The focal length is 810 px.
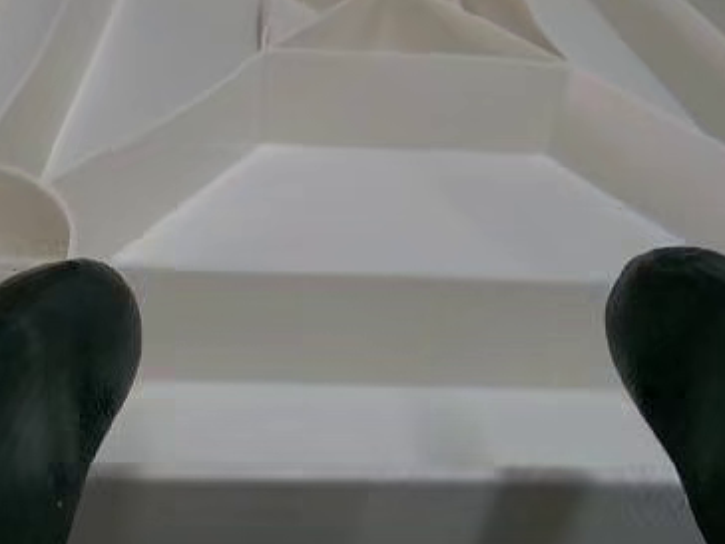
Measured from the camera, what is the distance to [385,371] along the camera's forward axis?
0.534 ft

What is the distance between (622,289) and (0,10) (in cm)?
24.3

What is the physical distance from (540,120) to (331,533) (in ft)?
0.499

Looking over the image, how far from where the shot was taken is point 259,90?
22.6 cm

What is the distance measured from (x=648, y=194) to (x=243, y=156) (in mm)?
112

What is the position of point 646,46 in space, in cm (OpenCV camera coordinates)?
(10.6, -8.5, 30.6)

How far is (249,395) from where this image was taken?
15.6 centimetres

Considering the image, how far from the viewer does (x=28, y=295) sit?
0.262ft

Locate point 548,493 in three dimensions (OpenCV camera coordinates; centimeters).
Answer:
(2.8, 3.3, 12.4)

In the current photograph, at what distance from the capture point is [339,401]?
157 mm

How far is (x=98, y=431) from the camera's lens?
90 millimetres

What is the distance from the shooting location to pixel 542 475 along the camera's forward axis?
122mm

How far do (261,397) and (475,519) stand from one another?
0.048 metres

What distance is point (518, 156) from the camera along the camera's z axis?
24.3 centimetres

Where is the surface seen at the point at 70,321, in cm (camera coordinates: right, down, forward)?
(-3.0, 0.5, 8.2)

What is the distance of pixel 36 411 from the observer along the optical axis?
0.234 feet
